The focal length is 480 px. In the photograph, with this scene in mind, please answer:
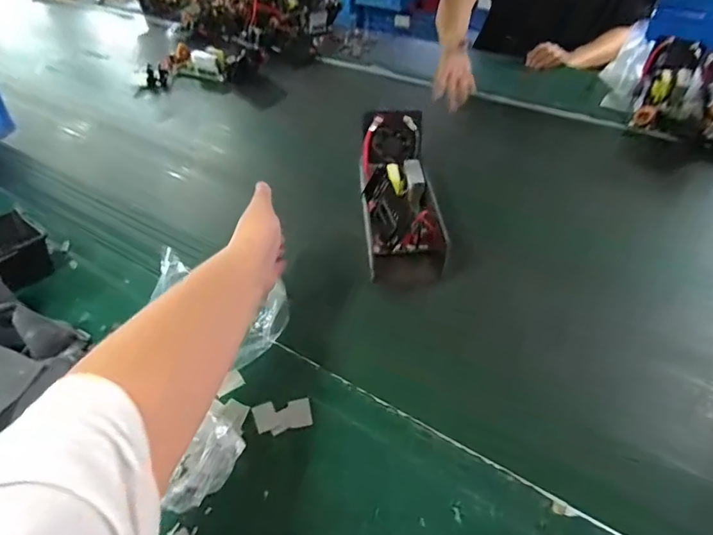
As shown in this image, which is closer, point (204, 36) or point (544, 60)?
point (544, 60)

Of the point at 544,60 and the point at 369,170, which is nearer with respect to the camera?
the point at 369,170

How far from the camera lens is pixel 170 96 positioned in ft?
4.12

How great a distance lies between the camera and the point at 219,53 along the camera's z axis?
3.986ft

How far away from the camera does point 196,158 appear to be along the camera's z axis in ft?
3.97

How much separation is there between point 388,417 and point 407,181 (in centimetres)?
38.9

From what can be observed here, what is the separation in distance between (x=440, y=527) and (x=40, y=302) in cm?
57.9

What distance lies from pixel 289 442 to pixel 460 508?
175mm

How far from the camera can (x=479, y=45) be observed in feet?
4.91

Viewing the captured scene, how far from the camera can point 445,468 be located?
0.44 m

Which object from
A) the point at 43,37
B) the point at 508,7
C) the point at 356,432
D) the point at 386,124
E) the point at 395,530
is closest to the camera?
the point at 395,530

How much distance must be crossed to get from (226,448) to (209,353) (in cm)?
12.0

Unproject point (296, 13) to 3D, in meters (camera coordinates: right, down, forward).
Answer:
(-0.182, -0.772, 1.466)

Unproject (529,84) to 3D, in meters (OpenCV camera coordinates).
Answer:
(0.478, -0.504, 1.332)

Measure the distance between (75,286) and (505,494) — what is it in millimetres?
598

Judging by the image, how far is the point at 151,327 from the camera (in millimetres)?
371

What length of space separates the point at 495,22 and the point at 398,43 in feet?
0.98

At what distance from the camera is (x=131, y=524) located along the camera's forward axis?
0.872 ft

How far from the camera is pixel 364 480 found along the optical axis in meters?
0.45

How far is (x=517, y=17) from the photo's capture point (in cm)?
141.3

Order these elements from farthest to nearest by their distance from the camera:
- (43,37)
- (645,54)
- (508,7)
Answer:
(43,37), (508,7), (645,54)

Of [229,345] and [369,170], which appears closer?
[229,345]

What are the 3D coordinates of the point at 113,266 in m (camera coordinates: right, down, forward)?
(-0.353, -0.001, 0.700)
